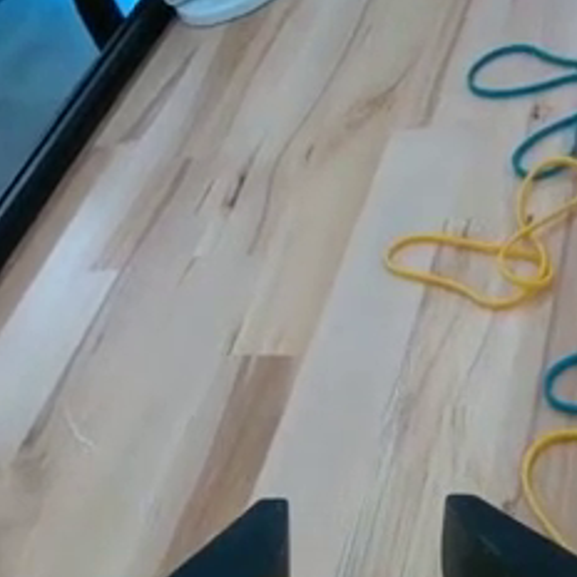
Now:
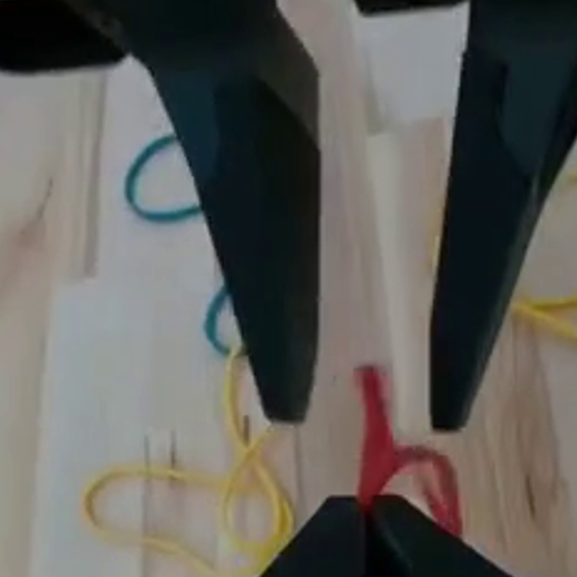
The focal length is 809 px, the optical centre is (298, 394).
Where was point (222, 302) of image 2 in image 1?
[530, 145]
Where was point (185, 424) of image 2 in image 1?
[479, 216]
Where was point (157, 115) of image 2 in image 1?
[508, 32]
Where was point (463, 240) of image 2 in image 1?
moved
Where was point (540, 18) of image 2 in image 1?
moved
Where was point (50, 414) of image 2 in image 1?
[372, 203]
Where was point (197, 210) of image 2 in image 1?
[523, 91]
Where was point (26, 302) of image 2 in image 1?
[369, 138]
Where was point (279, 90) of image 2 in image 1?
moved
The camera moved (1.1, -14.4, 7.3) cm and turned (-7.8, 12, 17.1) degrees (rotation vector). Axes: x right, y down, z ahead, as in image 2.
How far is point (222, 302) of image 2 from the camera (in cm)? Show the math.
Match in image 1: (530, 145)
Lens distortion: small
Corrected for the turn = (530, 145) rotated by (7.8, -12, -17.1) degrees = (263, -6)
Shift in y = -6 - 302 = -308 px
Pixels from centre = -6 - 394 = -400 px
Depth = (focal length * move down - pixels from centre * move ahead) / shift = (809 * (-14.4) - (-400) * 7.3) / (-308) = (-11649.6 - (-2920)) / (-308) = -8729.6 / (-308) = 28.3 cm
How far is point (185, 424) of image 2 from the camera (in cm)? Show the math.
Match in image 1: (479, 216)
Lens distortion: small
Corrected for the turn = (479, 216) rotated by (7.8, -12, -17.1) degrees = (235, 80)
Shift in y = 80 - 424 = -344 px
Pixels from centre = 80 - 394 = -314 px
Depth = (focal length * move down - pixels from centre * move ahead) / shift = (809 * (-14.4) - (-314) * 7.3) / (-344) = (-11649.6 - (-2292.2)) / (-344) = -9357.4 / (-344) = 27.2 cm
